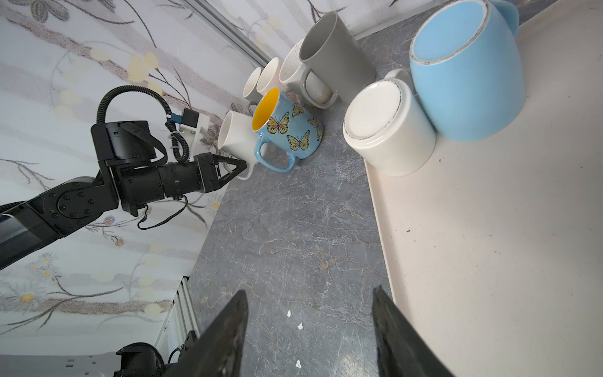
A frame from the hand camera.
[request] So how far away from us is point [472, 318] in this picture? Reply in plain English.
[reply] In camera coordinates, point [472, 318] has a depth of 179 mm.
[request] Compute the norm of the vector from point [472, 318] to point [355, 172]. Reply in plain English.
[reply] Point [472, 318] and point [355, 172] sit about 205 mm from each other.
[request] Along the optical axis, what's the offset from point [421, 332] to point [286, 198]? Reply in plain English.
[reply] The depth gap between point [421, 332] and the farther point [286, 198] is 241 mm.
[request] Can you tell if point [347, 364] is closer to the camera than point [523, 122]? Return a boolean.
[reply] False
